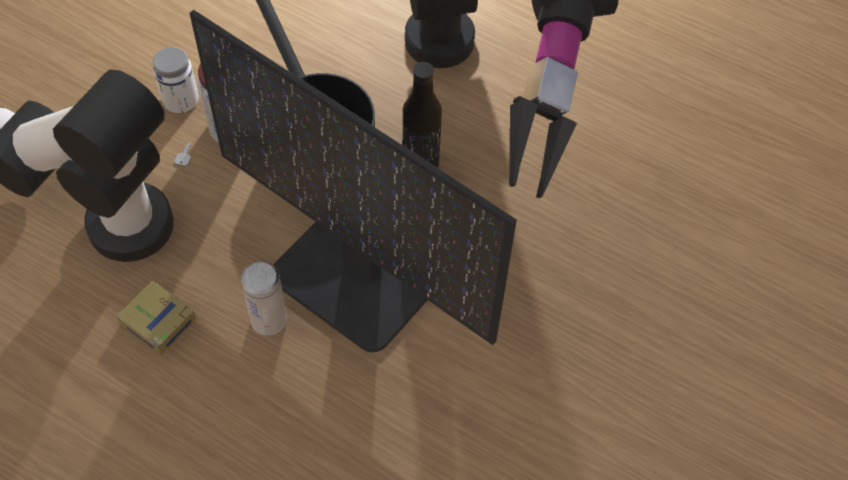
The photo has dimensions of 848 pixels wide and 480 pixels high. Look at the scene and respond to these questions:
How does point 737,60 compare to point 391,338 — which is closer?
point 391,338

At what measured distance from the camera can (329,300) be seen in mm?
1682

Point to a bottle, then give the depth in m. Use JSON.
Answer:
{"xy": [422, 116], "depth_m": 1.686}

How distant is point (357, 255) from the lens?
1.660 metres

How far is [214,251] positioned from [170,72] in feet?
0.974

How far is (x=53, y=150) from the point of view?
5.137ft

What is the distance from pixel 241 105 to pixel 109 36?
546 mm

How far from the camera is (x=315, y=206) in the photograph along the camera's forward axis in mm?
1607

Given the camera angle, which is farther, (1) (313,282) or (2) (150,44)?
(2) (150,44)

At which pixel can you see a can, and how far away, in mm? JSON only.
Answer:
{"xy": [264, 298], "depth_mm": 1560}

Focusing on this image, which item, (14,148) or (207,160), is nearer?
(14,148)

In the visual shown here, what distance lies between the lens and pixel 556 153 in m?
1.460

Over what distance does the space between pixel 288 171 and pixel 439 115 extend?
26.2 centimetres

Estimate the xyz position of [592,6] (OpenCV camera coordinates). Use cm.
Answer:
(22.5, -31.1, 150.3)

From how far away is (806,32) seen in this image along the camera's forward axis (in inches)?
78.41

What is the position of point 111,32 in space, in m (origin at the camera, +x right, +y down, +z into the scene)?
(-0.543, -0.360, 1.959)

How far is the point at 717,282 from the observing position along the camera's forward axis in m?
1.723

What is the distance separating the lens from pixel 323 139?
1441 millimetres

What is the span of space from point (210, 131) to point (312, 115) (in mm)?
462
